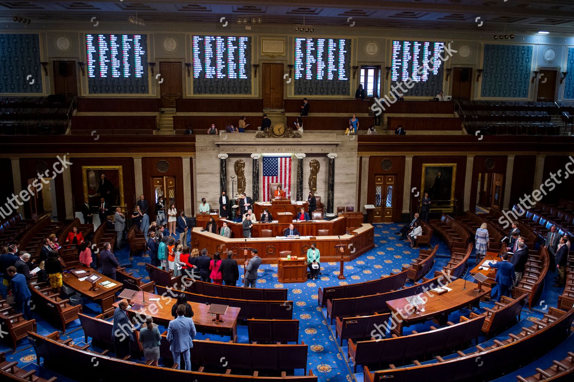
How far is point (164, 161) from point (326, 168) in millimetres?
6735

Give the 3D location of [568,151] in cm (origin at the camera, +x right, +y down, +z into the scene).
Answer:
(1236, -172, 1970)

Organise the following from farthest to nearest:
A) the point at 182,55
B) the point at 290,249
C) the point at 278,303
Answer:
the point at 182,55 → the point at 290,249 → the point at 278,303

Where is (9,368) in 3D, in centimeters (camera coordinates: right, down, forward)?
(-428, 274, 692)

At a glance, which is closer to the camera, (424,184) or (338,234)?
(338,234)

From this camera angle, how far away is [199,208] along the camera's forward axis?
16641 millimetres

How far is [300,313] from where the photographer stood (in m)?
10.6

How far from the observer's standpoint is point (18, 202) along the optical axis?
57.7 ft

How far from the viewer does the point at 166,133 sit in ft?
65.1

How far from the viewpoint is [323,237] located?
14.6 metres

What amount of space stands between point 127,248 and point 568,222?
15.2 metres

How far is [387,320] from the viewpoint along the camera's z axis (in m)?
8.91

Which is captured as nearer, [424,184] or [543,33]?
[424,184]

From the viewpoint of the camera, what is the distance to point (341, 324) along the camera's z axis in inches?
350

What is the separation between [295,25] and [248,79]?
3.63 meters

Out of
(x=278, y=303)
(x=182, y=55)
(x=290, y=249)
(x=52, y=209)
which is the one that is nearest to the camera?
(x=278, y=303)

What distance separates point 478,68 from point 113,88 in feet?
60.4

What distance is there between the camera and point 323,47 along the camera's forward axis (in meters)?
22.2

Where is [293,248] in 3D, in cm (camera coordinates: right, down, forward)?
(21, 182, 1420)

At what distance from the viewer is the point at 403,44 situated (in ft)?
74.4

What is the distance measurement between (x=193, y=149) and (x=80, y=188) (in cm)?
478

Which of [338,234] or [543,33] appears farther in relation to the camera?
[543,33]

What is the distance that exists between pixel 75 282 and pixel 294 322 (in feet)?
17.9
